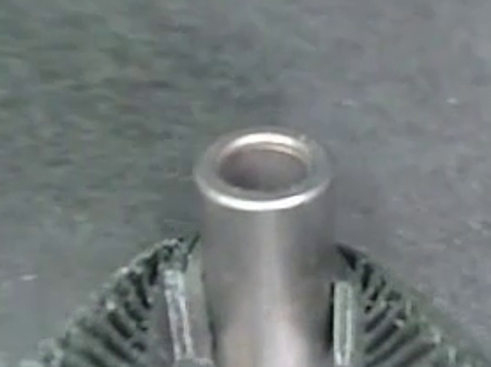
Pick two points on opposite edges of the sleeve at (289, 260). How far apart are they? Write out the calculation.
Real span ≈ 1.9 cm
Opposite edges: (204, 269), (338, 255)
Span in the image = √((338 - 204)² + (269 - 255)²) = 135 px
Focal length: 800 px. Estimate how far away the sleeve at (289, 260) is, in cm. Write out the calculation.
Distance = focal length · real span / span in the image = 800 · 1.9 / 135 = 11.3 cm
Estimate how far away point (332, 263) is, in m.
0.116
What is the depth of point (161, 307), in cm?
10.8
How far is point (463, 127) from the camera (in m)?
0.130
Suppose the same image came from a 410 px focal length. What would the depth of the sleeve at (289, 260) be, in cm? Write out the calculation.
Distance = focal length · real span / span in the image = 410 · 1.9 / 135 = 5.8 cm
